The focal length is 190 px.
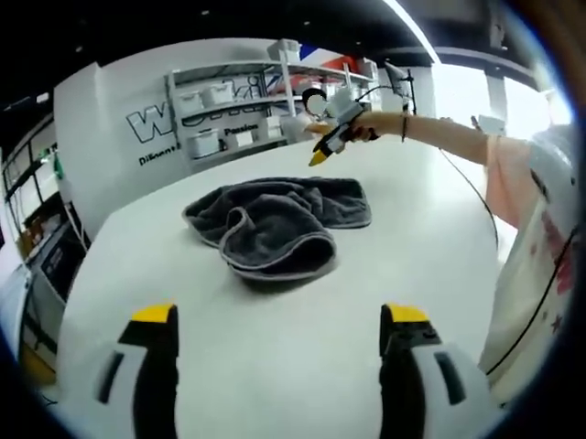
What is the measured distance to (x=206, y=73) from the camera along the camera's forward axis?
1786 millimetres

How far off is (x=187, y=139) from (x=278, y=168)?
1909mm

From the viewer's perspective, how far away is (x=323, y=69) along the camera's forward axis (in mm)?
2532

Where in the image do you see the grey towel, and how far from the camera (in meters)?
(275, 224), 0.307 meters

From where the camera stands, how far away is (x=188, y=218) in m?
0.383

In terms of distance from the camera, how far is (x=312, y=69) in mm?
2498

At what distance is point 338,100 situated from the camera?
1.216ft

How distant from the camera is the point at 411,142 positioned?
3.585 feet

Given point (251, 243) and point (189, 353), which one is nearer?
point (189, 353)

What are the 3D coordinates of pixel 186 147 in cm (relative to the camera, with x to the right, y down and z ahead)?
(-124.7, -88.4, 202.0)

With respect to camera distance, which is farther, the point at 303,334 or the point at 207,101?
the point at 207,101

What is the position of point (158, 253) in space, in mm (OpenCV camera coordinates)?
(-270, 72, 335)

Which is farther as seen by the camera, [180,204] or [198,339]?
[180,204]

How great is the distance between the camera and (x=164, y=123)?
1.819 meters

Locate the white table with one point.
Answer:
(430, 229)

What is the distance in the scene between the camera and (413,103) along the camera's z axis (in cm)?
148.4

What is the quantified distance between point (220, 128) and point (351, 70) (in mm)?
3597

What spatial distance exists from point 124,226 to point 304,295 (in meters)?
0.685

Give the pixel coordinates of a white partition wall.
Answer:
[115, 137]

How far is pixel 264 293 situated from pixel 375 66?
5.648 meters
